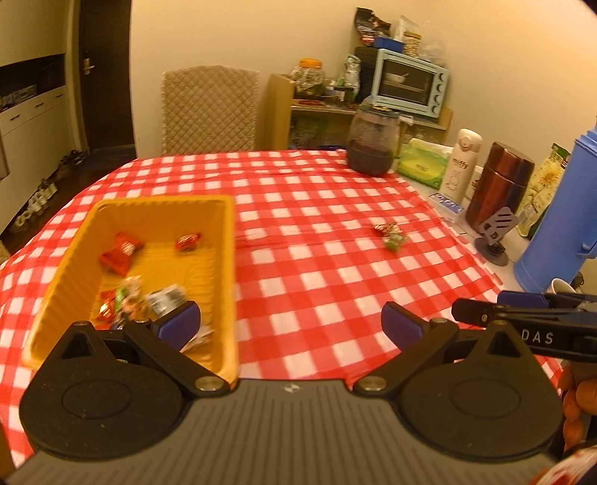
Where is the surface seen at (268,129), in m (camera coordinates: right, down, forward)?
(-0.113, -0.544, 1.358)

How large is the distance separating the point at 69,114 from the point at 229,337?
128.59 inches

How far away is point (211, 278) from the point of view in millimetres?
344

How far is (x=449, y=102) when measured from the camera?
3.920ft

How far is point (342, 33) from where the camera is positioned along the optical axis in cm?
119.1

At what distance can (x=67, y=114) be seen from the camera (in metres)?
2.000

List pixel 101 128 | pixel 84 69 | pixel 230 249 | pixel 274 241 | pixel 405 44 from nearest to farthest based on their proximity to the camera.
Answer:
pixel 230 249 → pixel 274 241 → pixel 405 44 → pixel 84 69 → pixel 101 128

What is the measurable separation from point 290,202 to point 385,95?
3.303 feet

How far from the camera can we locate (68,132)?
82.53 inches

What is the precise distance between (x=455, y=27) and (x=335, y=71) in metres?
0.751

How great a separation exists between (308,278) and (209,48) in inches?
50.99

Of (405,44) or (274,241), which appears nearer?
(274,241)

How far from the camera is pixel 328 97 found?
1.148 metres

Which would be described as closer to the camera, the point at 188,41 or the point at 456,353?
the point at 456,353

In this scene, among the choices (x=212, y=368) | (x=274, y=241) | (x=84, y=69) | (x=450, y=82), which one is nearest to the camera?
(x=212, y=368)

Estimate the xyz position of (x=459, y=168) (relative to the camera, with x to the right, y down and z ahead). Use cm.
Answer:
(38.4, -15.1, 53.6)

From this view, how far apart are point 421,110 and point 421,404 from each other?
152.2cm

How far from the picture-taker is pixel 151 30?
0.955 m

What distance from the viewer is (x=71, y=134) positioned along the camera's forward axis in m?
2.169

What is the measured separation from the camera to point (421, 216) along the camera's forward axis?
1.678ft

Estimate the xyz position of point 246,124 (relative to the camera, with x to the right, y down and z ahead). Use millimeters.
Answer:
(-201, -499, 1180)

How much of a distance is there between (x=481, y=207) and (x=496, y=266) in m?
0.141

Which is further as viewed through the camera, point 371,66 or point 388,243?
point 371,66
